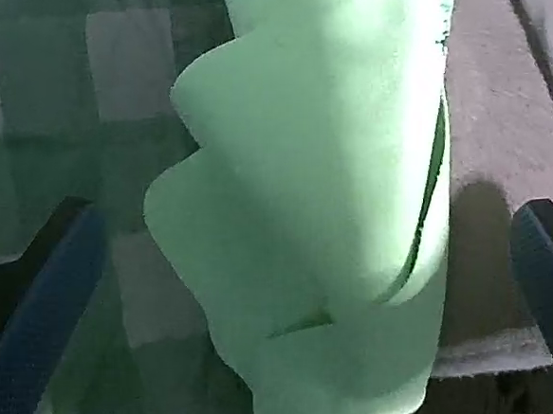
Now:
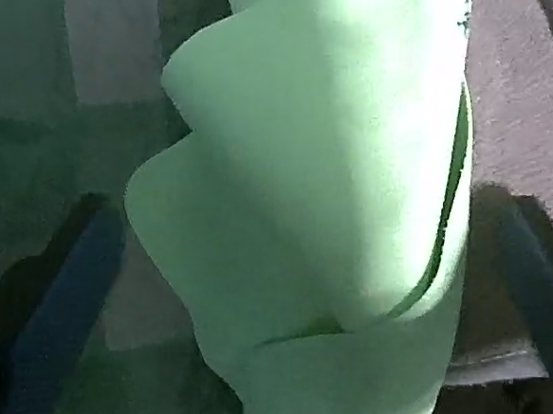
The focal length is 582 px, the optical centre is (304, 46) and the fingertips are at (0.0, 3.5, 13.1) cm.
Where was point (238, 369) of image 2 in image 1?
[247, 361]
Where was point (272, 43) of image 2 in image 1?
[270, 62]
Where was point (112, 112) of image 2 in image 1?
[131, 127]
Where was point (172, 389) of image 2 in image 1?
[187, 381]
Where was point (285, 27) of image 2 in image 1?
[281, 48]
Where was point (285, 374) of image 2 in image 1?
[287, 365]
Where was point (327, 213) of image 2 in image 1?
[320, 216]
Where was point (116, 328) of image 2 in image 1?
[134, 325]
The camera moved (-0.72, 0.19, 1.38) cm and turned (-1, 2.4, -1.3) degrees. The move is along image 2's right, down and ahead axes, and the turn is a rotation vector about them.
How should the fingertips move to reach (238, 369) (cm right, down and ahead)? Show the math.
Match in image 1: (247, 361)
Lens distortion: large, but it has little effect on this depth
Without the rotation = (247, 361) rotated by (1, -2.4, 1.3) degrees = (216, 348)
Shift in x = 216 - 238 = -22 px
Pixels from centre = 216 - 304 = -88 px
Depth = (focal length × move right - pixels from centre × move ahead) / shift = (582 × (-0.72) - (-88) × 1.38) / (-22) = (-419.04 - (-121.44)) / (-22) = -297.6 / (-22) = 13.5 cm
Right of the camera ≈ -1.7 cm
Down from the camera ≈ 8.5 cm
Offset = (right, down, depth) - fingertips = (-1.7, 8.5, 13.5) - (0.0, 3.5, 13.1) = (-1.7, 5.0, 0.4) cm
Would closing now pinch that exact spot? no
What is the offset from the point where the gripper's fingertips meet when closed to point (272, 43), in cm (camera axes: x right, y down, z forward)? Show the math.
Match in image 1: (270, 62)
Lens distortion: small
Without the rotation = (270, 62) rotated by (1, -2.4, 1.3) degrees = (245, 51)
Shift in x = 245 - 272 = -27 px
Pixels from centre = 245 - 304 = -59 px
Depth = (focal length × move right - pixels from centre × move ahead) / shift = (582 × (-0.72) - (-59) × 1.38) / (-27) = (-419.04 - (-81.42)) / (-27) = -337.62 / (-27) = 12.5 cm
Right of the camera = (x - centre x) × depth / focal length = (272 - 304) × 12.5 / 582 = -0.7 cm
Down from the camera = (y - centre y) × depth / focal length = (43 - 46) × 12.5 / 582 = -0.1 cm
Offset = (right, down, depth) - fingertips = (-0.7, -0.1, 12.5) - (0.0, 3.5, 13.1) = (-0.7, -3.6, -0.6) cm
Would closing now pinch that exact spot? no
